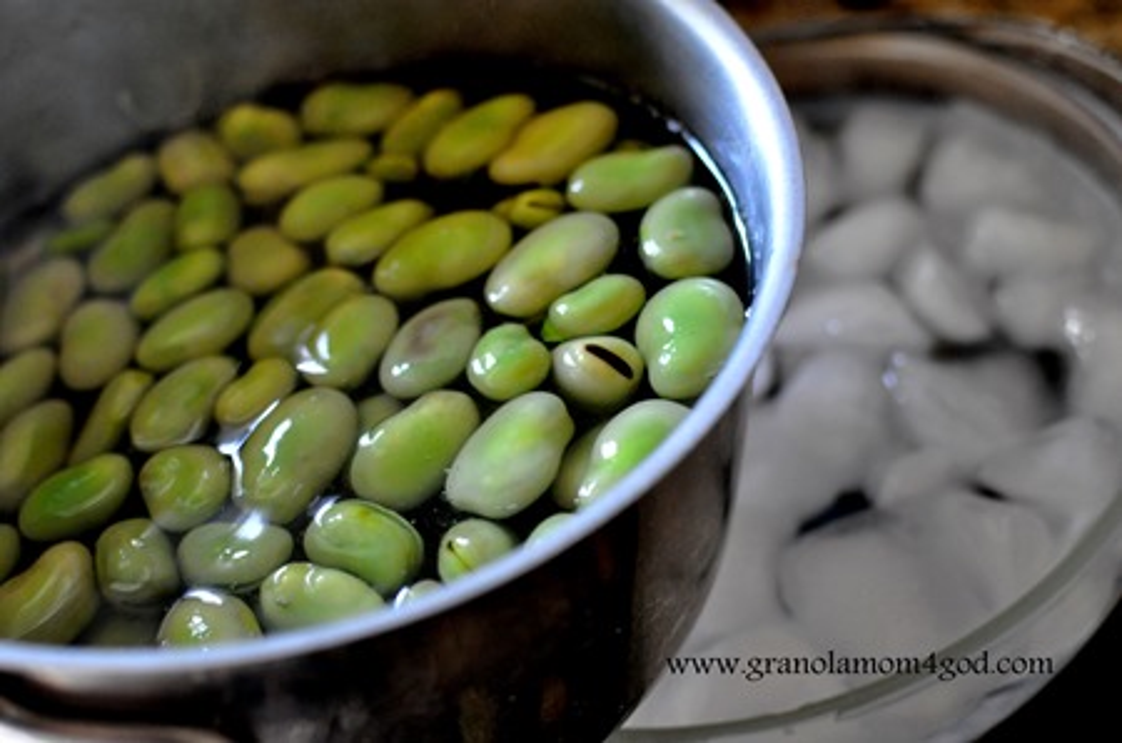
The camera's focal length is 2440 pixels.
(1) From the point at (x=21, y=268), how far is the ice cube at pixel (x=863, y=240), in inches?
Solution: Approximately 6.7 in.
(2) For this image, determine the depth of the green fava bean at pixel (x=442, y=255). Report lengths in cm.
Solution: The depth is 41.5 cm.
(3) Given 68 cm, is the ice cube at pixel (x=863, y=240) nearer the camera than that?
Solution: Yes.
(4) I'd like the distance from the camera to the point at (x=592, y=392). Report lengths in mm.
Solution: That's 390 mm.
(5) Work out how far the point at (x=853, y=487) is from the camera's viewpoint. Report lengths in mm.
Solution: That's 461 mm.
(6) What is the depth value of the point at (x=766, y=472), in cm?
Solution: Maybe 46.4 cm.
